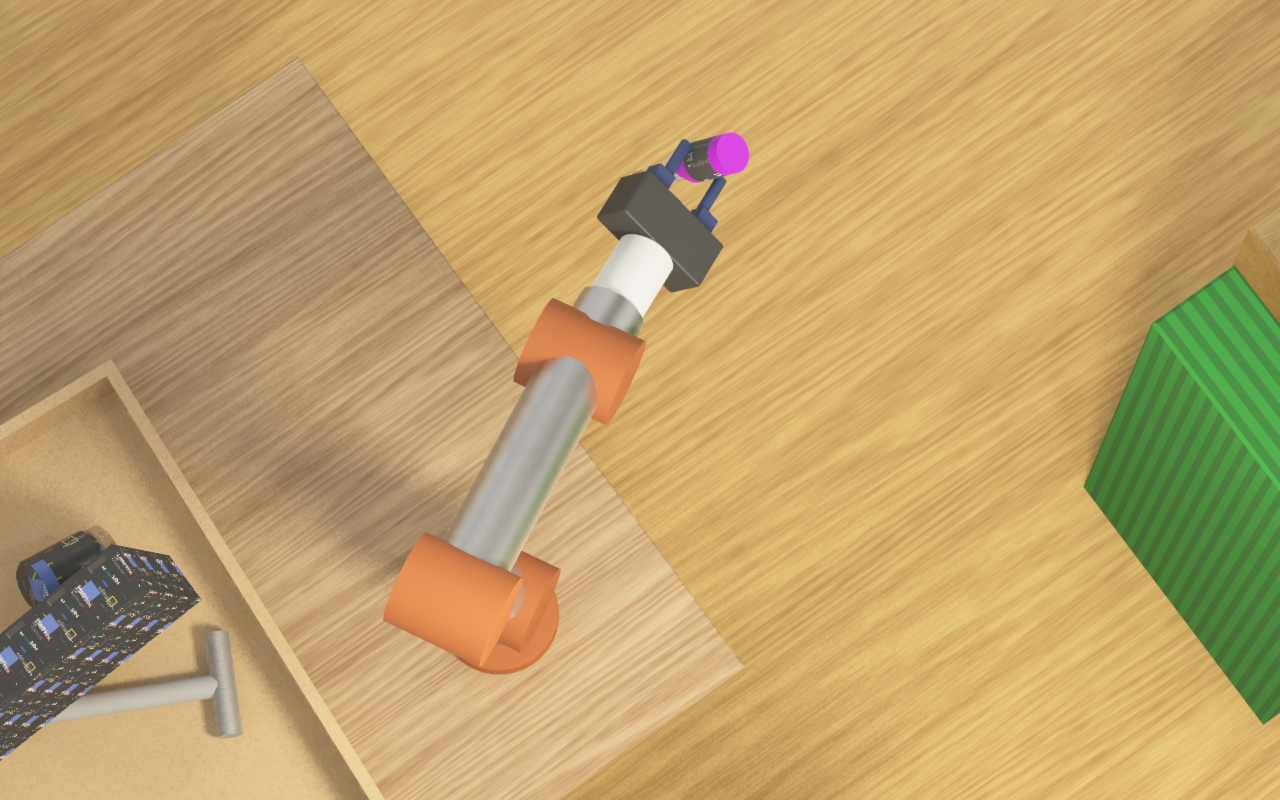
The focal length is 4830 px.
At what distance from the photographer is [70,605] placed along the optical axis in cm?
480.5

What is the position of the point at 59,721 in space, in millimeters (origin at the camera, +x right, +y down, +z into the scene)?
(-607, 336, 5049)

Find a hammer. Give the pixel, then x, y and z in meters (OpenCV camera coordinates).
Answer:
(175,692), at (-0.485, 0.306, 5.044)

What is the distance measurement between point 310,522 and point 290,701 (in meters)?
0.193

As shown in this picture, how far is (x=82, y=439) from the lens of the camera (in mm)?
5132

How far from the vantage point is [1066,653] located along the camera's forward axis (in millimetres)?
5699

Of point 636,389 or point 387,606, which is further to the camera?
point 636,389

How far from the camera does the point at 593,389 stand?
15.838ft

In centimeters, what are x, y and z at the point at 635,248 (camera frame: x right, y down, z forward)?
(-0.5, -15.4, 491.2)

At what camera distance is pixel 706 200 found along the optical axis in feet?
16.391

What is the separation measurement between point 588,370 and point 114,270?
62.9 cm

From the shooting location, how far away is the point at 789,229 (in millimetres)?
5817

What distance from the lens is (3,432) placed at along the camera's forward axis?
16.602 ft

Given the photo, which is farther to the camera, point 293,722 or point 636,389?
point 636,389

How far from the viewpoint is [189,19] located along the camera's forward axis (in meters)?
5.879

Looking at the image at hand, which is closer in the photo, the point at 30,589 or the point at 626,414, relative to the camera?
the point at 30,589

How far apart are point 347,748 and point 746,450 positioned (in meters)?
0.933

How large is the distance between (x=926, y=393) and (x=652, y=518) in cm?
36.1
